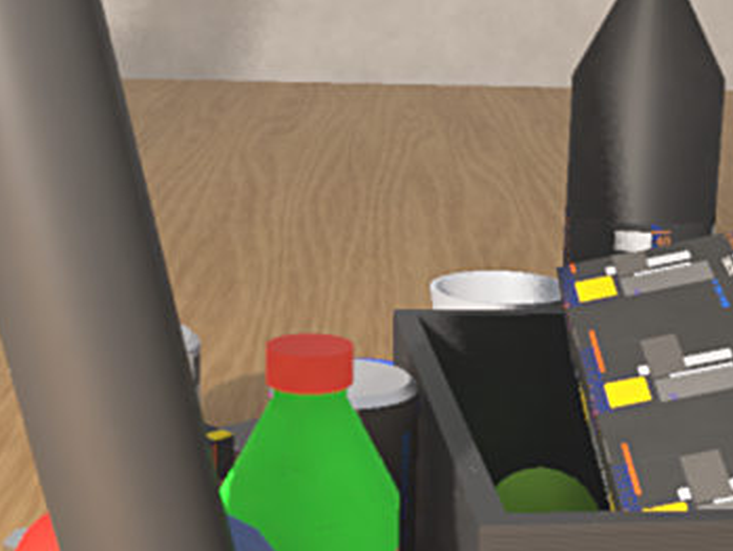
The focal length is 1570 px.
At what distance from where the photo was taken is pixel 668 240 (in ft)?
2.891

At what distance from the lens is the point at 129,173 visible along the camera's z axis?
399 mm

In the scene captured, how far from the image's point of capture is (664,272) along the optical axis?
29.15 inches

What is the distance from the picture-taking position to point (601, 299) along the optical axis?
2.402 feet

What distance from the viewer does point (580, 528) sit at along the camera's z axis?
535mm
